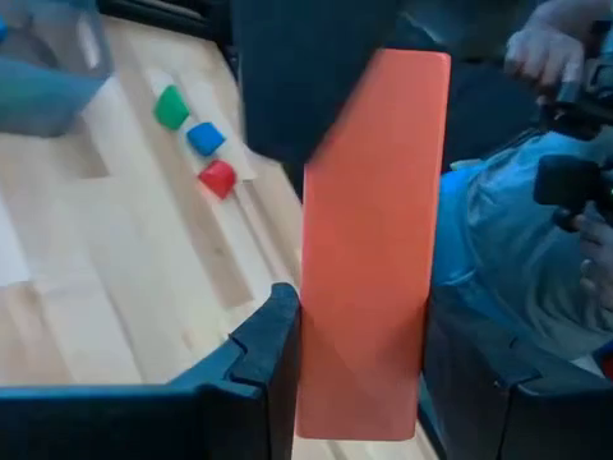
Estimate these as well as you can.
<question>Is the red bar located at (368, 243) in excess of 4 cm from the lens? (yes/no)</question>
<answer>yes</answer>
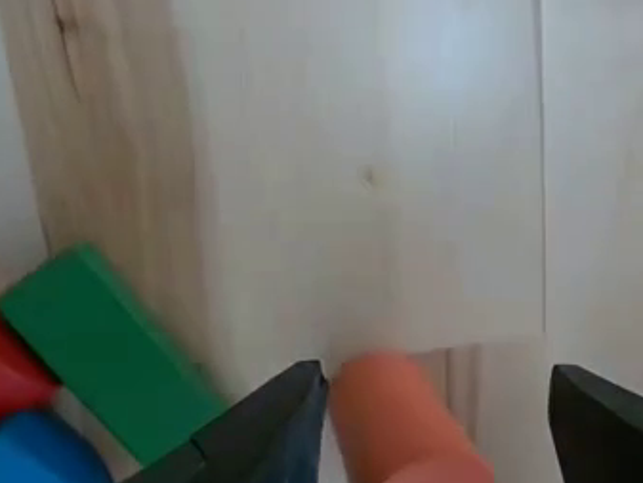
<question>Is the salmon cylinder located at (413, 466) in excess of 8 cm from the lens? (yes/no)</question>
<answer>yes</answer>
